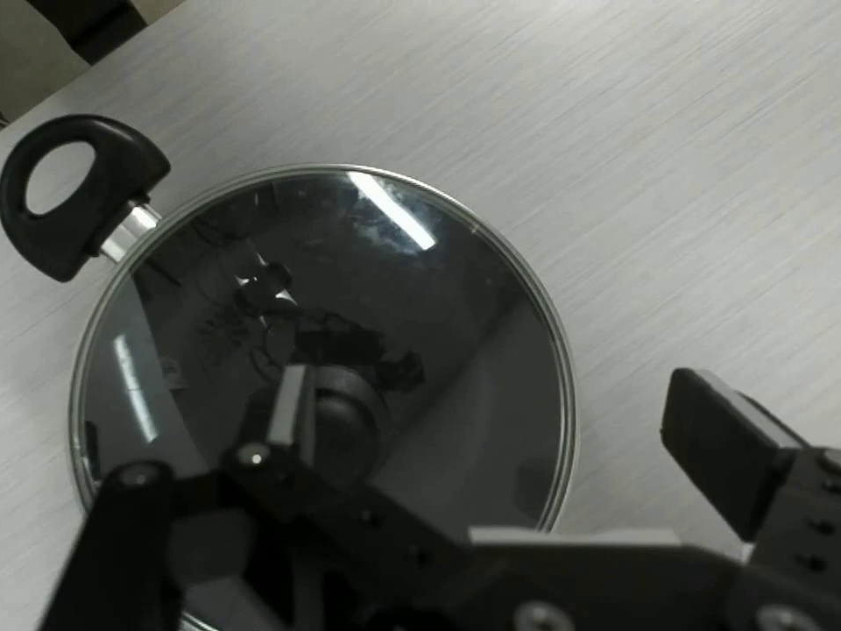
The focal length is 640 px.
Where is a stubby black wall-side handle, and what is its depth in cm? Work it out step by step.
Position in the image: (55, 237)
Endpoints: (14, 245), (126, 125)
Span in the image = √((126 - 14)² + (245 - 125)²) = 164 px
Actual span ≈ 7.9 cm
Distance = focal length × actual span / span in the image = 640 × 7.9 / 164 = 30.8 cm
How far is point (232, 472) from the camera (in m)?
0.111
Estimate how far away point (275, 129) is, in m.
0.412
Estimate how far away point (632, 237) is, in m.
0.424
